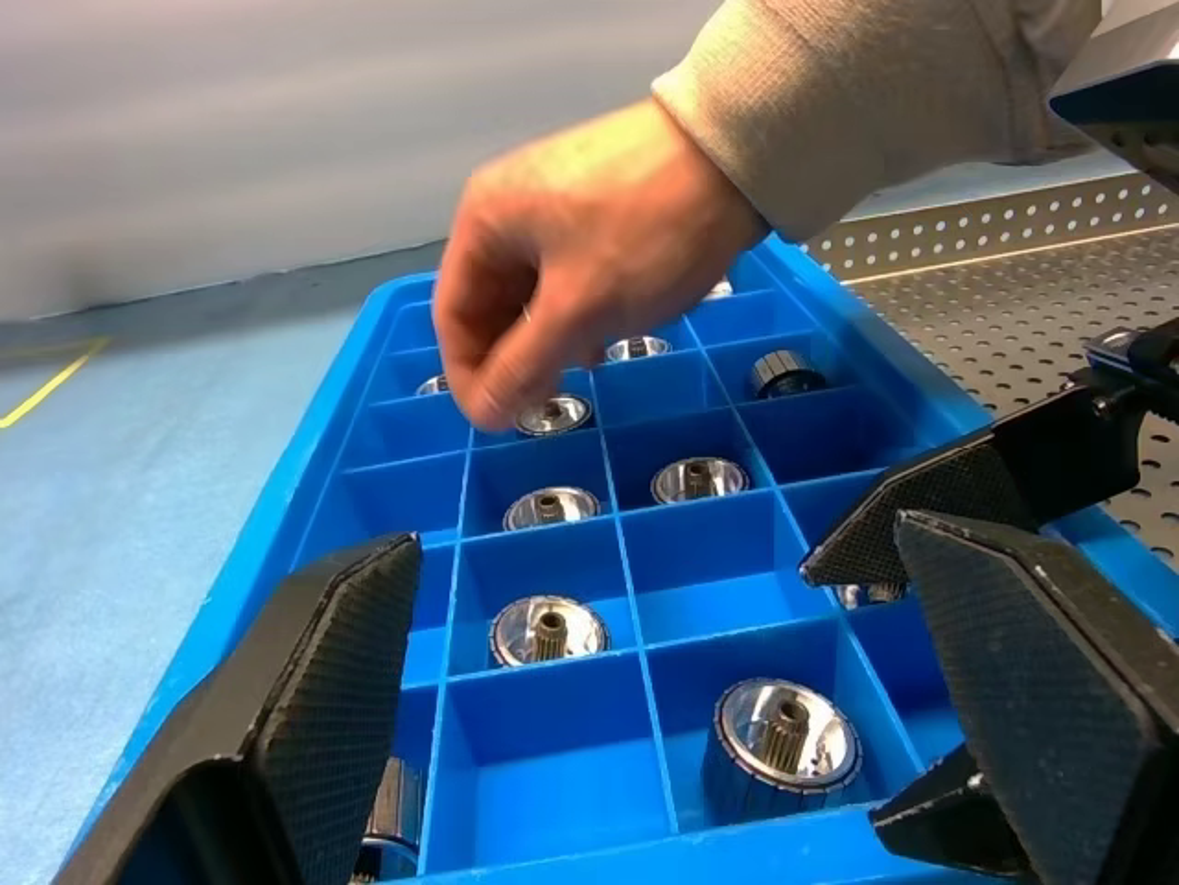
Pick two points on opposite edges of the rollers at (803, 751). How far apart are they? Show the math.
Physical size ≈ 3.5 cm
Edge pixels: (706, 751), (861, 751)
Size in pixels = 861 - 706 = 155 px
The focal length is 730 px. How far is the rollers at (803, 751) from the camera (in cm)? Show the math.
Depth = focal length × physical size / size in pixels = 730 × 3.5 / 155 = 16.5 cm
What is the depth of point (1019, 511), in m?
0.162
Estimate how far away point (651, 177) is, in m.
0.195
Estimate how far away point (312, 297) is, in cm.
57.0
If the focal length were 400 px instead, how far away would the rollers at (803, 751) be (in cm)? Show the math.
Depth = focal length × physical size / size in pixels = 400 × 3.5 / 155 = 9.0 cm
